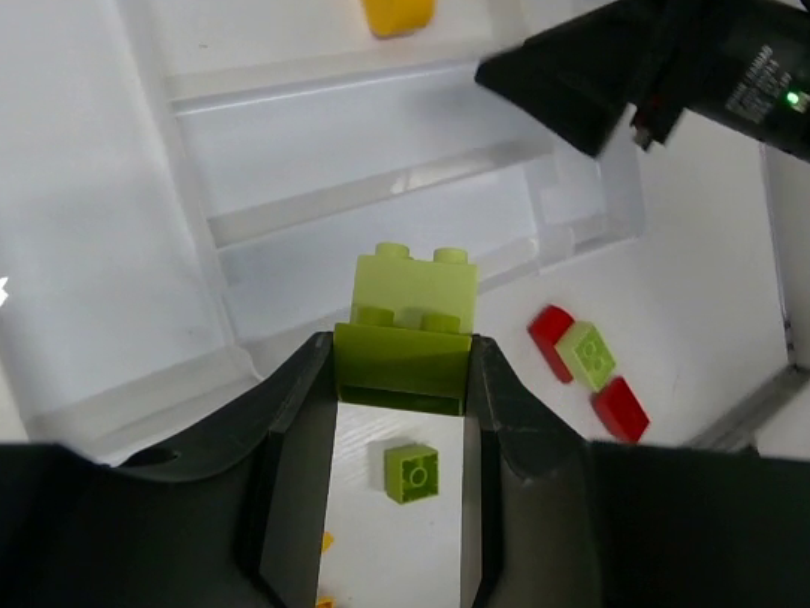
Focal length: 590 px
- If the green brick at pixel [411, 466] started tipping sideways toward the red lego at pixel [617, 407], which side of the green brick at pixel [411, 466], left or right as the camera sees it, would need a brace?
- right
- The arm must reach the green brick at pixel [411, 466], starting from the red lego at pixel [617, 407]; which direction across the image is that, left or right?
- left
